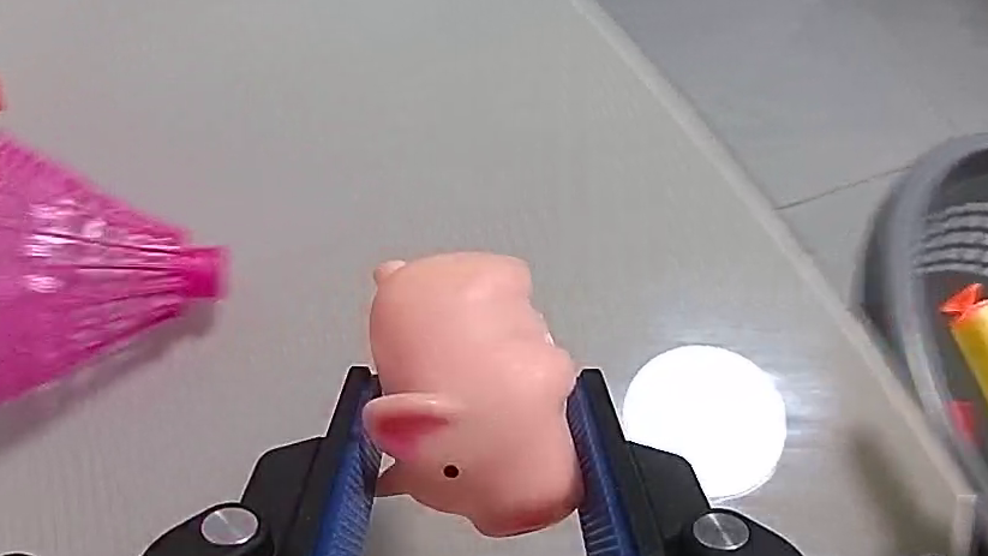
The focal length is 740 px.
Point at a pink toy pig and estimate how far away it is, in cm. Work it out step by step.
Pixel: (471, 410)
Endpoints: (374, 399), (569, 390)
Span in the image = √((569 − 374)² + (399 − 390)²) = 195 px
Actual span ≈ 2.8 cm
Distance from the camera = focal length × actual span / span in the image = 740 × 2.8 / 195 = 10.6 cm
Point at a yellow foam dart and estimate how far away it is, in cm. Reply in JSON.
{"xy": [977, 329], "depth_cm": 14.4}
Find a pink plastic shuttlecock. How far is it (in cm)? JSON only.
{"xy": [57, 269], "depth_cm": 15.1}
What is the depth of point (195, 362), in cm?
17.4
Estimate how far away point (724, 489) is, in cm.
16.2
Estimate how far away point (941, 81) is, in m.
1.587
